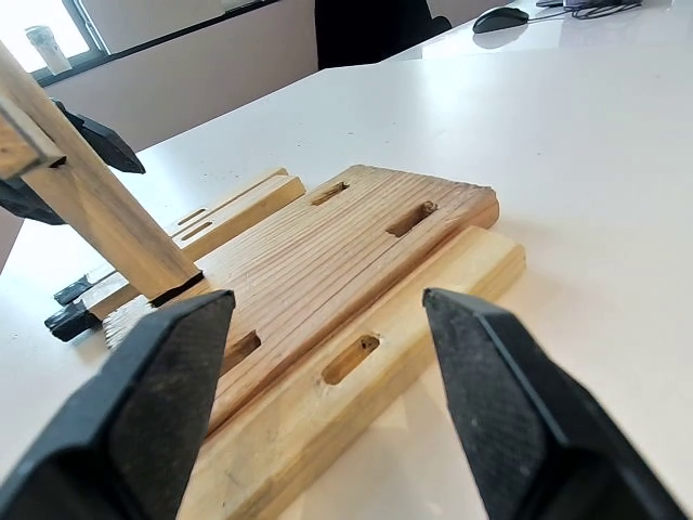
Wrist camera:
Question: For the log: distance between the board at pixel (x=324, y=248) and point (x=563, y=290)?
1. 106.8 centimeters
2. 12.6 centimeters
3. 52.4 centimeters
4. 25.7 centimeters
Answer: 2

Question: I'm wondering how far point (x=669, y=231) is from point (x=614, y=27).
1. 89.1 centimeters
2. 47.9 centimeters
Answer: 2

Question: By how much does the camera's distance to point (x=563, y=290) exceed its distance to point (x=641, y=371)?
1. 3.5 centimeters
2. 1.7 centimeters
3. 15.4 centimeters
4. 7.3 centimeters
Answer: 1

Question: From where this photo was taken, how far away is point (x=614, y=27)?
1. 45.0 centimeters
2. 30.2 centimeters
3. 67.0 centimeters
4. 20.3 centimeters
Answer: 1

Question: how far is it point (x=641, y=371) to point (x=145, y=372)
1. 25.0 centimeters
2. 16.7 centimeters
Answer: 2

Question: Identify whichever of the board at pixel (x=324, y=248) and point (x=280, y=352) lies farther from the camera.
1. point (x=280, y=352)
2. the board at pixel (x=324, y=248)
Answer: 2

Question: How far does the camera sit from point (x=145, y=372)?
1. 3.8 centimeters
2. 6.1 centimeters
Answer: 2

